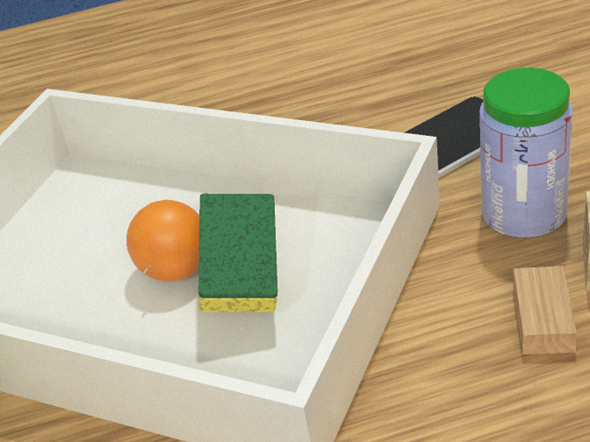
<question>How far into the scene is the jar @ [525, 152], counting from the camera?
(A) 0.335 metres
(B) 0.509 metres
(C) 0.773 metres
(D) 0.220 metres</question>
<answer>(C) 0.773 metres</answer>
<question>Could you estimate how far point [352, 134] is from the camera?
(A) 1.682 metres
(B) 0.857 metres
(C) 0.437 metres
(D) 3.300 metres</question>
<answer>(B) 0.857 metres</answer>
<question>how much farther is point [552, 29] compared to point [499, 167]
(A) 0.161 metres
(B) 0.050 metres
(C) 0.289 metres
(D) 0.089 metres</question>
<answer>(C) 0.289 metres</answer>
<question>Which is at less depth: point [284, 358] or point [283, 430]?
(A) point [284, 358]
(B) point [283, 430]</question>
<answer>(B) point [283, 430]</answer>
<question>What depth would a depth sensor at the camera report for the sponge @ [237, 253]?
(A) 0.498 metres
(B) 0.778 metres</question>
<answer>(B) 0.778 metres</answer>
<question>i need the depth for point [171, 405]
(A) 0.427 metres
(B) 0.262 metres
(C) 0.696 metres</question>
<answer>(C) 0.696 metres</answer>
